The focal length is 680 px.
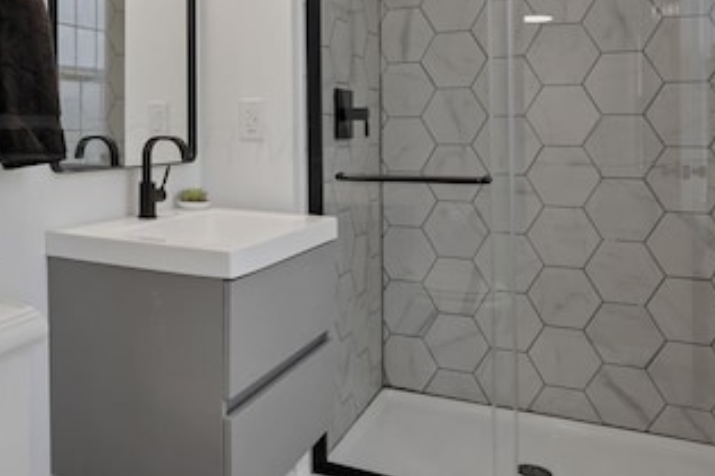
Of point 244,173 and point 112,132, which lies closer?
point 112,132

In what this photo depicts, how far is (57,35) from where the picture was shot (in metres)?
1.52

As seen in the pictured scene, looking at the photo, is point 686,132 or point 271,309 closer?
point 271,309

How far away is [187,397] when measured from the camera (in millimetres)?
1482

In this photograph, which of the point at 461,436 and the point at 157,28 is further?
the point at 461,436

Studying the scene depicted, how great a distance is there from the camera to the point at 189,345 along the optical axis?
1464 mm

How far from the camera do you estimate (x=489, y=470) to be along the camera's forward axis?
2.38m

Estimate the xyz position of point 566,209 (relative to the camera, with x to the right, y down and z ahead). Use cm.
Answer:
(68, -11, 252)

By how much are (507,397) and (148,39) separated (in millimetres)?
1693

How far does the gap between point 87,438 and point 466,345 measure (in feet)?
4.86

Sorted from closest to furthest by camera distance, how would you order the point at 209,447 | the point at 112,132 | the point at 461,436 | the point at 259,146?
the point at 209,447
the point at 112,132
the point at 259,146
the point at 461,436

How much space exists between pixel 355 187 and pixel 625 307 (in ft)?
3.22

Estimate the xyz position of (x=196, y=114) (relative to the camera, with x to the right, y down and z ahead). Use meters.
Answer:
(-0.52, -0.40, 2.11)

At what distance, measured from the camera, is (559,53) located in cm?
242

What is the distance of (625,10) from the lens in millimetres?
2351

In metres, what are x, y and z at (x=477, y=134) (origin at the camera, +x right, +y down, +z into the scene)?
(0.40, -0.37, 2.47)

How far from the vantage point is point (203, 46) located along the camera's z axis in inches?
83.9

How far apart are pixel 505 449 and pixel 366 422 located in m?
0.46

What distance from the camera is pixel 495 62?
2.42 metres

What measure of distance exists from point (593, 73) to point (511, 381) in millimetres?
1082

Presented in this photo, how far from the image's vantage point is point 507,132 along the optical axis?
2452 mm

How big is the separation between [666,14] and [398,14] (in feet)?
2.75

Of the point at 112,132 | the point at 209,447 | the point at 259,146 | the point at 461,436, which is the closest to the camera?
the point at 209,447
